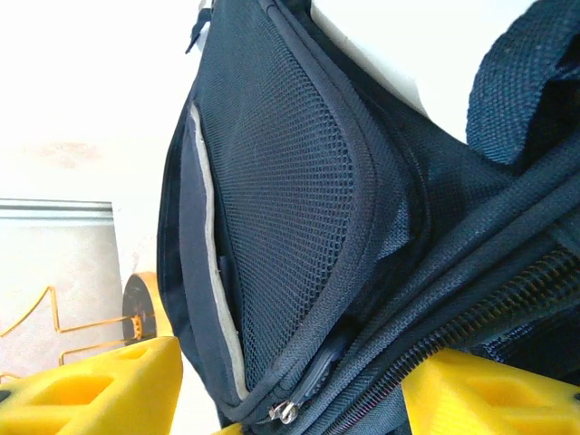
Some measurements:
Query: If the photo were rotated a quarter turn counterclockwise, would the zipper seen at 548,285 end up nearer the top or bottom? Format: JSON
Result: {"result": "top"}
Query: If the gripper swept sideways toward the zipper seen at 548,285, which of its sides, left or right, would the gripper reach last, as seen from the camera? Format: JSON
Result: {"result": "right"}
